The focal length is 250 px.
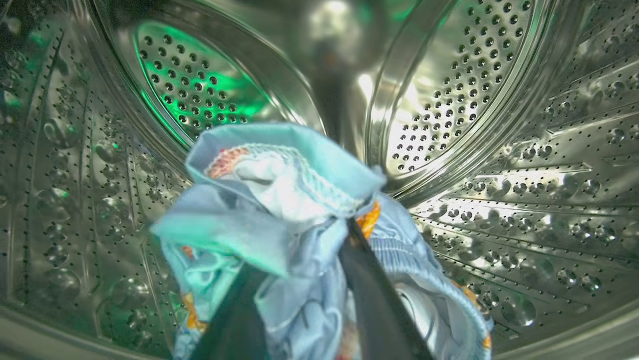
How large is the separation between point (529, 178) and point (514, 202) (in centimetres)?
2.8

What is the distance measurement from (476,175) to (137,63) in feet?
1.28

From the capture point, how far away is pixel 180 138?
0.934 feet

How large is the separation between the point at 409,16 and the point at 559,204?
0.22m

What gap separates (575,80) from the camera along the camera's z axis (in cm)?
22.2

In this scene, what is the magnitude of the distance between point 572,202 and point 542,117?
0.326ft

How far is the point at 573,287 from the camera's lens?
165 millimetres

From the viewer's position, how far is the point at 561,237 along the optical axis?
0.19 metres

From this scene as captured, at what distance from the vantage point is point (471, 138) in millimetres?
301

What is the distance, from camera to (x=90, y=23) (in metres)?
0.21

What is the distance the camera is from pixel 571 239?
18.4cm

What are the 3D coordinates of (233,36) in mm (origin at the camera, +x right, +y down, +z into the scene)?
(-81, -133, 234)

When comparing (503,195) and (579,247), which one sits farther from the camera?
(503,195)

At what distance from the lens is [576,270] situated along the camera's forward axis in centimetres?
17.0

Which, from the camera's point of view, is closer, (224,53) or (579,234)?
(579,234)

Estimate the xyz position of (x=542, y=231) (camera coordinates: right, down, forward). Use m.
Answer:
(0.198, 0.051, 0.207)

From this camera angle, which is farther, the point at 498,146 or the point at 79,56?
the point at 498,146

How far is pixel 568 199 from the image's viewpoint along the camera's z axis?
0.20 meters

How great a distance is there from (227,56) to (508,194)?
0.33m

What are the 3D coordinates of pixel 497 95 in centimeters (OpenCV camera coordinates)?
(20.9, -9.0, 27.7)

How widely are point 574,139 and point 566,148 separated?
1.0cm
